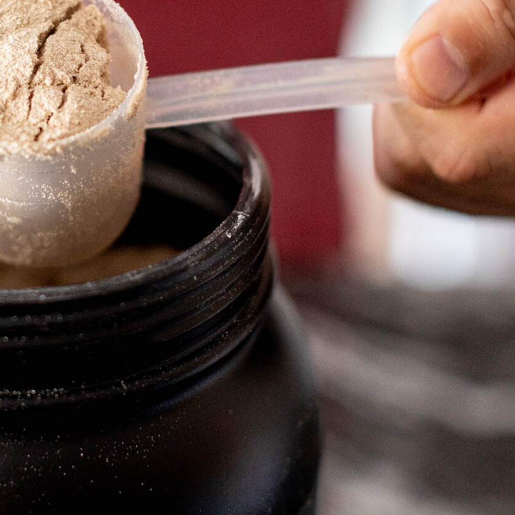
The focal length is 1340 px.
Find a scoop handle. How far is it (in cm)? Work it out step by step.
Pixel: (270, 89)
Endpoints: (147, 102), (394, 76)
Size in pixels = √((394 - 147)² + (102 - 76)²) = 248 px
True size ≈ 6.2 cm
Distance = focal length × true size / size in pixels = 1340 × 6.2 / 248 = 33.5 cm
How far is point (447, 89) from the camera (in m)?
0.349
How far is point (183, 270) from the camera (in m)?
0.275
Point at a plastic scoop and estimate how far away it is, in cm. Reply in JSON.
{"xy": [108, 152], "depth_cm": 29.7}
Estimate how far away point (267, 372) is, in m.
0.303
